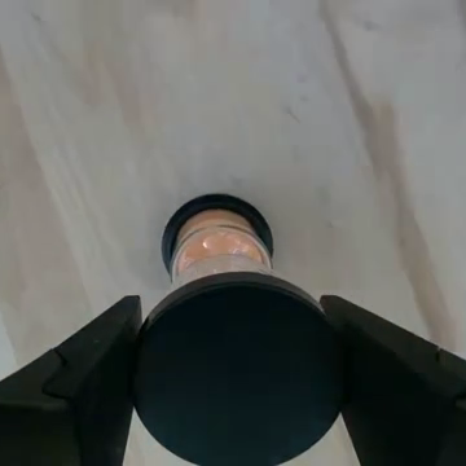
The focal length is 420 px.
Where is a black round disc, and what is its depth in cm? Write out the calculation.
Position in the image: (240, 386)
Edges: (136, 368), (342, 368)
Apparent span = 342 - 136 = 206 px
True span ~ 4.0 cm
Distance from the camera = focal length * true span / apparent span = 420 * 4.0 / 206 = 8.2 cm
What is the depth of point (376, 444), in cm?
7.9
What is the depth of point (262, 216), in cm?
16.4
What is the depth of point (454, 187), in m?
0.150
